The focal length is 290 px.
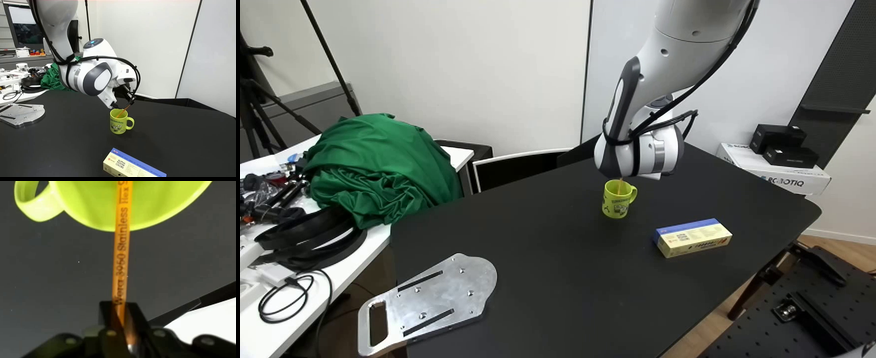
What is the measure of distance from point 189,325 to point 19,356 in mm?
749

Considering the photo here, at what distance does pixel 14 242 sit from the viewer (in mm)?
298

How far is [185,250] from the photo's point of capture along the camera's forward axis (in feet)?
1.198

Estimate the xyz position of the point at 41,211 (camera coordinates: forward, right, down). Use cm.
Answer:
(17.9, -4.7, -3.6)

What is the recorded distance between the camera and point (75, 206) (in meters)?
0.164

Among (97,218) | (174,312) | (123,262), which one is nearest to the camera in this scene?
(123,262)

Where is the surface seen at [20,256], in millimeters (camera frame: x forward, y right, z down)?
(317, -109, -15)

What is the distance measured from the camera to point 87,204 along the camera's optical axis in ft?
0.569

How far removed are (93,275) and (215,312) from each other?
0.904 m

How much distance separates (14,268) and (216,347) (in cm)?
26.4

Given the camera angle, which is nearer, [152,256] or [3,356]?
[152,256]

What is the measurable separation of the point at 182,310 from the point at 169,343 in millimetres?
663

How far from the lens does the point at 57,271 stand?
0.350 m

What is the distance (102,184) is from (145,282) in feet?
0.759

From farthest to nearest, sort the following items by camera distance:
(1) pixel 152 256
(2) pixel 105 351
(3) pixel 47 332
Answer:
(3) pixel 47 332, (1) pixel 152 256, (2) pixel 105 351

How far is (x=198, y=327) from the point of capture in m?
1.121

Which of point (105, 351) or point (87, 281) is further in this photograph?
point (87, 281)

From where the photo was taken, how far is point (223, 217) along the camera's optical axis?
33.3 cm

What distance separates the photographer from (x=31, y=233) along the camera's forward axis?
0.294 m

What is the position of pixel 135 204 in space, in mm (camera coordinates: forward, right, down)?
(182, 10, -38)

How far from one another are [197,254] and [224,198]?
0.263 feet

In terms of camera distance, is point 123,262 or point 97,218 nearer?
point 123,262

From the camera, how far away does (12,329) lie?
43.6 centimetres
